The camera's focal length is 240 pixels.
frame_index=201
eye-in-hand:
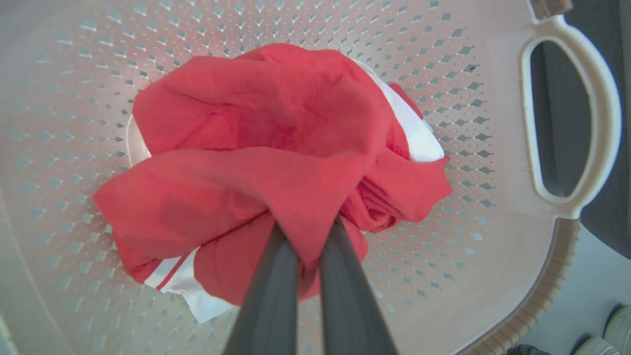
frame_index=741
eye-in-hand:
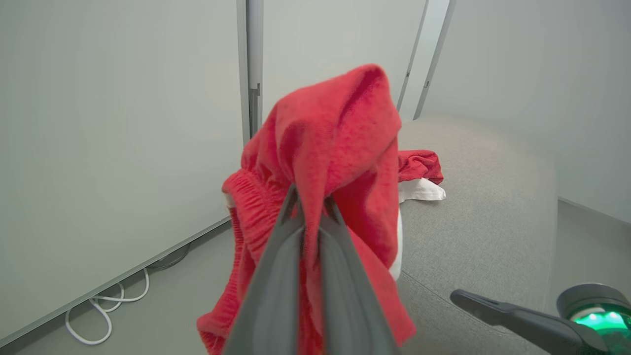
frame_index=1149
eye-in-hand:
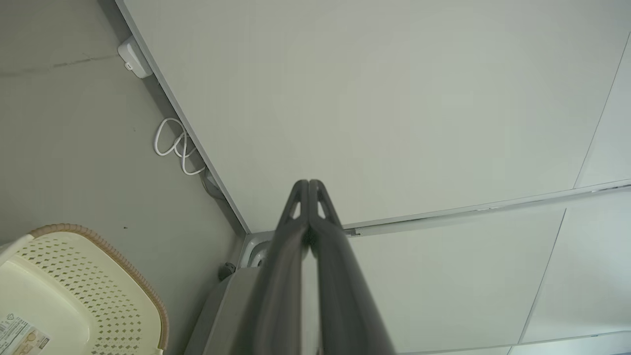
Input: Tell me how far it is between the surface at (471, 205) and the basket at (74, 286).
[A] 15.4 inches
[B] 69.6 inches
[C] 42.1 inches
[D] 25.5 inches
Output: [C] 42.1 inches
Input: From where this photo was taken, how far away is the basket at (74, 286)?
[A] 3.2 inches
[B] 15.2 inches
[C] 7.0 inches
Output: [B] 15.2 inches
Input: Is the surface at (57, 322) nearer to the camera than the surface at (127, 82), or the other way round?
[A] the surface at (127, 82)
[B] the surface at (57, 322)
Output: [B] the surface at (57, 322)
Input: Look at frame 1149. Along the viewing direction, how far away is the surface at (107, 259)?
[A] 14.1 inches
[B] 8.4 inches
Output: [A] 14.1 inches
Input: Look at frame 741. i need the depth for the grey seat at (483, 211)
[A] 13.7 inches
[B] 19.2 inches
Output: [B] 19.2 inches
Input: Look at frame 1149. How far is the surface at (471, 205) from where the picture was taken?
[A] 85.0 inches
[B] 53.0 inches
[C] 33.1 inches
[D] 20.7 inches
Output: [C] 33.1 inches
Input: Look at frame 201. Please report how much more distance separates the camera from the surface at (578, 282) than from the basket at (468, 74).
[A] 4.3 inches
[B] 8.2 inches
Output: [B] 8.2 inches
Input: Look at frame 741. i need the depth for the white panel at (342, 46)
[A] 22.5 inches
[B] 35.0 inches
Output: [B] 35.0 inches
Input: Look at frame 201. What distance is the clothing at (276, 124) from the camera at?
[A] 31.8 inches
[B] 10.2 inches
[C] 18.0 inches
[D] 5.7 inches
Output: [D] 5.7 inches
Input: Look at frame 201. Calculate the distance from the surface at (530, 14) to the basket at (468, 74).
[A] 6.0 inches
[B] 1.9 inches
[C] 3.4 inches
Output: [B] 1.9 inches
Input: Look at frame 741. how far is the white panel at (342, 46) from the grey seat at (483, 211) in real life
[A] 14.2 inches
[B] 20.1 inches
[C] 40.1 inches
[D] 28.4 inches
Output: [D] 28.4 inches
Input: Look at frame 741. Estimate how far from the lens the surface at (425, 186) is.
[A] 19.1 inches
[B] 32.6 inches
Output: [A] 19.1 inches
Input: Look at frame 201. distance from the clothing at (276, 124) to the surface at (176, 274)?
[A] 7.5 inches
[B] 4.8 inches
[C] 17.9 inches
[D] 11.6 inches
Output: [B] 4.8 inches
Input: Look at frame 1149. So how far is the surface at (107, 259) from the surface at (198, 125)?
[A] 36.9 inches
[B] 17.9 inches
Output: [B] 17.9 inches
